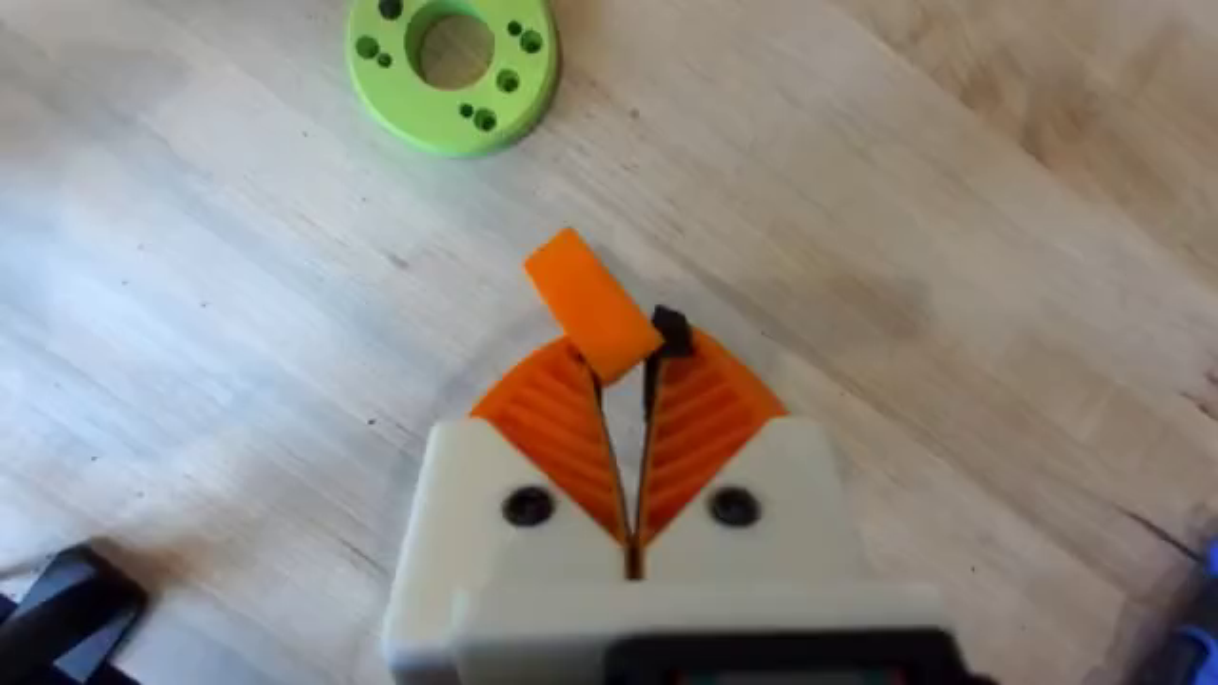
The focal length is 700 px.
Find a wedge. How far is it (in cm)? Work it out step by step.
Location: (592, 311)
Endpoints: (562, 327), (618, 281)
Size in pixels = sqrt((618 - 562)**2 + (327 - 281)**2) = 72 px
Actual size ~ 2.0 cm
Depth = focal length * actual size / size in pixels = 700 * 2.0 / 72 = 19.4 cm
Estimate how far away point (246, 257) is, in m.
0.330
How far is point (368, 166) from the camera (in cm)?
33.3
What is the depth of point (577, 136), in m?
0.338
